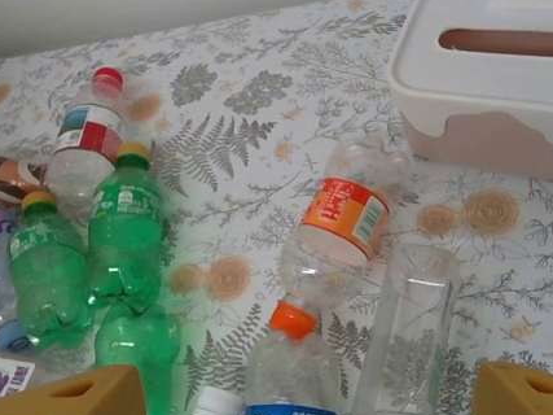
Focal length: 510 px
Check which of the surface at <308, 315> and the surface at <174, 292> is farther from the camera. -> The surface at <174, 292> sits farther back.
Is the surface at <311, 154> located more distant from the camera compared to the surface at <302, 332>? -> yes
Quick one: depth of the surface at <148, 221>, in millimeters? -> That's 442mm.
For the surface at <522, 310> and the surface at <105, 247>, whose distance to the camera is larger? -> It would be the surface at <105, 247>.
how far apart the surface at <174, 292> and the surface at <302, 332>
Answer in millimeters. -> About 146mm apart.
